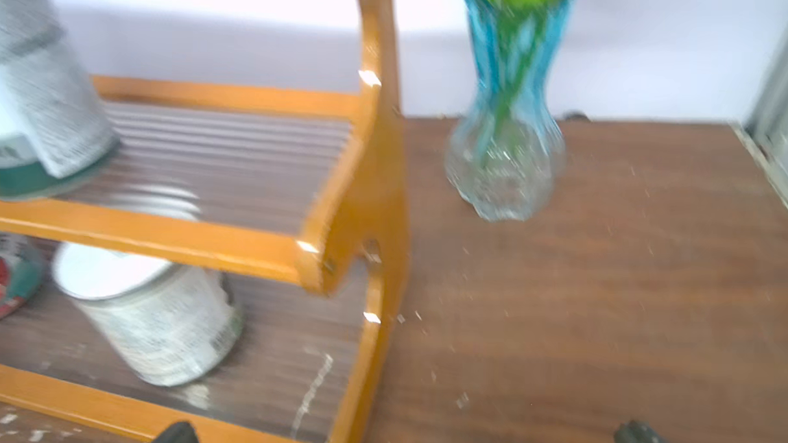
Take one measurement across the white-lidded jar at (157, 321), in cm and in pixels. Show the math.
Actual size ≈ 10.6 cm
Endpoints: (76, 304), (237, 339)
Size in the image = √((237 − 76)² + (339 − 304)²) = 165 px
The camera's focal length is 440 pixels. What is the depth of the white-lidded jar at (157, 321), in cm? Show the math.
Distance from the camera = focal length × actual size / size in the image = 440 × 10.6 / 165 = 28.3 cm
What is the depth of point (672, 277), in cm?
37.6
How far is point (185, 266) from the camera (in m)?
0.271
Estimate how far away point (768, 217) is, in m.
0.421
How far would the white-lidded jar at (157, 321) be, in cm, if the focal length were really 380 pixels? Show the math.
Distance from the camera = focal length × actual size / size in the image = 380 × 10.6 / 165 = 24.4 cm
